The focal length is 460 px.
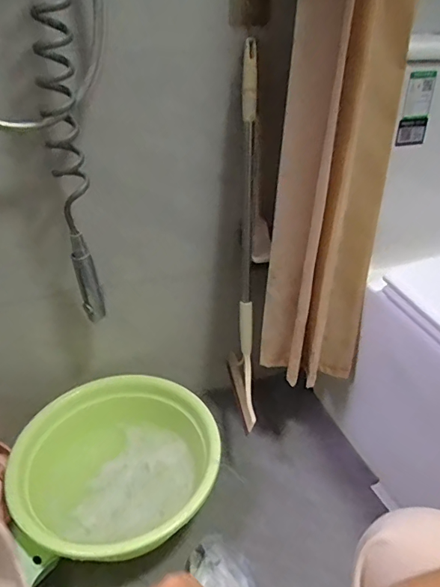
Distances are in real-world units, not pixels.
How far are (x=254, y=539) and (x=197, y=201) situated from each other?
613mm

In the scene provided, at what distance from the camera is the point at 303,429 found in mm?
1004

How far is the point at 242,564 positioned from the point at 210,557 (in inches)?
2.15

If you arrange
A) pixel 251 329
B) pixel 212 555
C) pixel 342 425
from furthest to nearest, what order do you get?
pixel 342 425 → pixel 251 329 → pixel 212 555

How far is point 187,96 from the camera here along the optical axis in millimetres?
745

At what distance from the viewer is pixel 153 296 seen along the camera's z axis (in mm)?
948

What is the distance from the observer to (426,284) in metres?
0.965

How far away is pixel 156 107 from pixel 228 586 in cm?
78.6

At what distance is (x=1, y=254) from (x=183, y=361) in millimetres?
439

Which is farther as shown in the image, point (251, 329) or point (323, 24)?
point (251, 329)

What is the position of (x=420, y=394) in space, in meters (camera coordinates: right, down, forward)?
(0.343, 0.173, 0.787)

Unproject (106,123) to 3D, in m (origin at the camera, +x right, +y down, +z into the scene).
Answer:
(-0.192, -0.288, 0.782)

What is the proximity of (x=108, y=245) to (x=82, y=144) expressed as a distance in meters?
0.189

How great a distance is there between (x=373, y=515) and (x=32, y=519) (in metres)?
0.590

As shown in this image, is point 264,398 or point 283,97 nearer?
point 283,97

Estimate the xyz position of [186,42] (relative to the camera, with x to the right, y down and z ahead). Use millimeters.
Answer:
(-50, -379, 695)

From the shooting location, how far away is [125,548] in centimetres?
68.3

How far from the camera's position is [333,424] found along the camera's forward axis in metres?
1.025

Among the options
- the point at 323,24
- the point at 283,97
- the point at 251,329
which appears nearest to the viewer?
the point at 323,24

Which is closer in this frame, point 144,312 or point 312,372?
point 312,372

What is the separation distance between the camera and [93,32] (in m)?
0.639

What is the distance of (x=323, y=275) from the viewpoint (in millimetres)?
792

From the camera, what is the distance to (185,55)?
0.707 m
